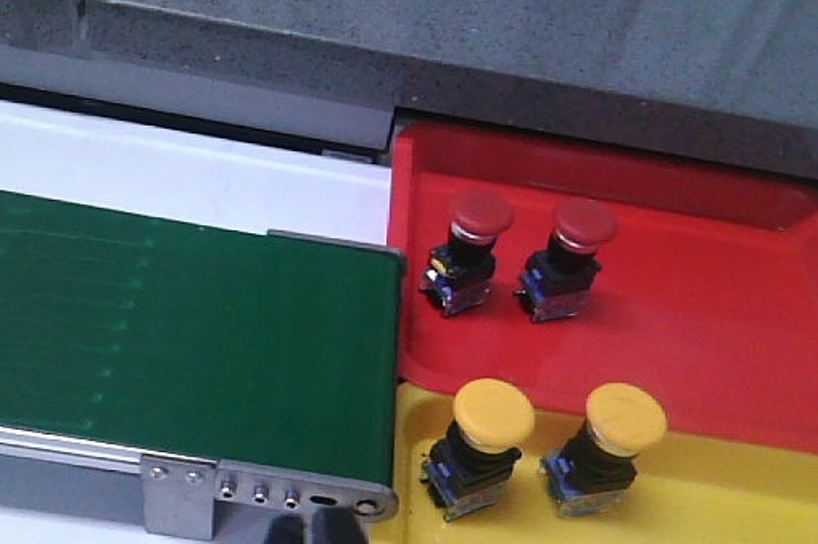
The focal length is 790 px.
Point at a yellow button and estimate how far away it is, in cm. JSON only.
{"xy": [493, 412], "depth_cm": 36.2}
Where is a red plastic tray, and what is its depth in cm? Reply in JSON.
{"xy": [704, 313], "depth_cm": 53.0}
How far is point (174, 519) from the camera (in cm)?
37.9
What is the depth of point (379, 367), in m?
0.385
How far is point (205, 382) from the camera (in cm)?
36.7
